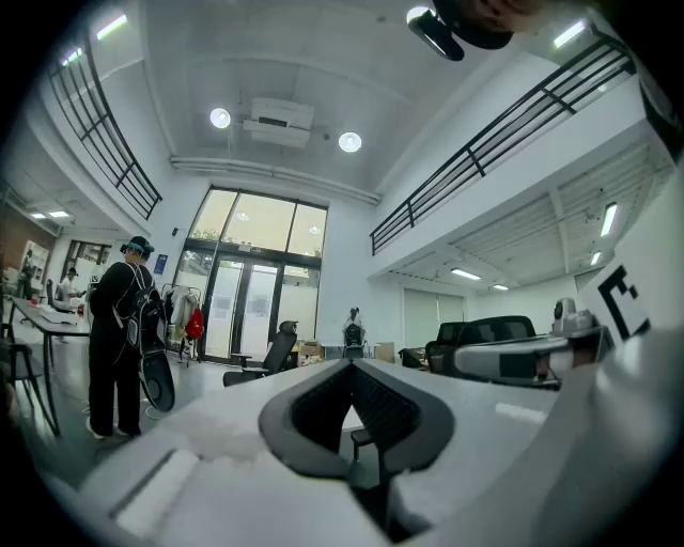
The 3D distance between point column 477, row 312 and point column 304, row 278 comes to 20.0 ft.
In the real scene, point column 347, row 215 and point column 214, row 209 are separated by 11.7 ft, point to point.
Seen from the camera, point column 393, row 234 lies at a depth of 11.0 ft.
Between point column 477, row 312 and point column 214, row 209, the lens is nearest to point column 214, row 209.
Looking at point column 347, row 215 and point column 462, row 194, the one further back is point column 347, row 215.
